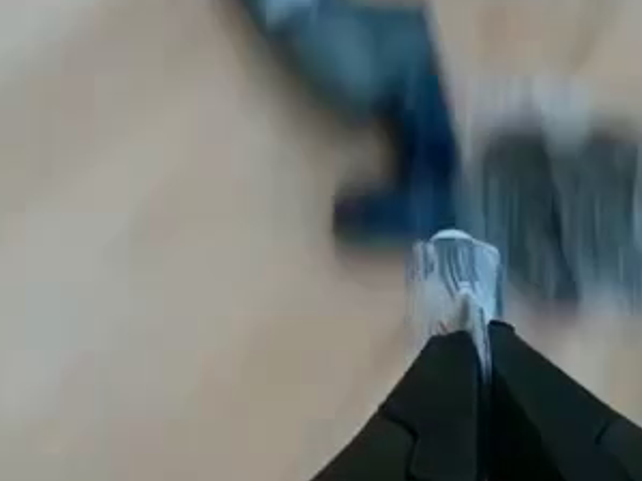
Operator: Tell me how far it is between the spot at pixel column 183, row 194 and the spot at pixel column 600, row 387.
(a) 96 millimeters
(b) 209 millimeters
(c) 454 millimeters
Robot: (b)
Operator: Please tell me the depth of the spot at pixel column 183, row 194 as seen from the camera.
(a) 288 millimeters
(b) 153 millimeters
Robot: (a)
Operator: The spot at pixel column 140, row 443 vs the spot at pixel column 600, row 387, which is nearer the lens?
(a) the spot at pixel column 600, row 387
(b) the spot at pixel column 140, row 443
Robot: (b)
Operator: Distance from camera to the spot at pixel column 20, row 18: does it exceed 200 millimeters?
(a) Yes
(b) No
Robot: (a)
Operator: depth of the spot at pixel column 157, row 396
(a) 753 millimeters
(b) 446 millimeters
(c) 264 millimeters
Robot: (c)
